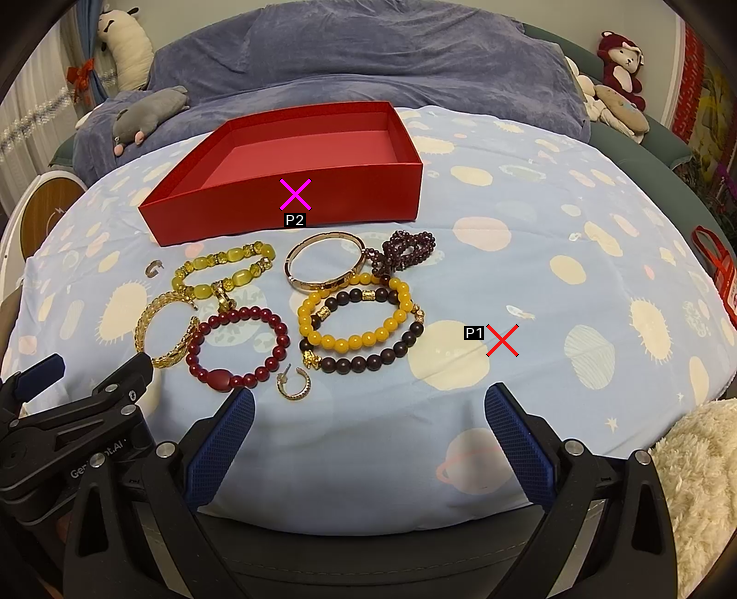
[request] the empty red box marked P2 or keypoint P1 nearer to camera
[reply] keypoint P1
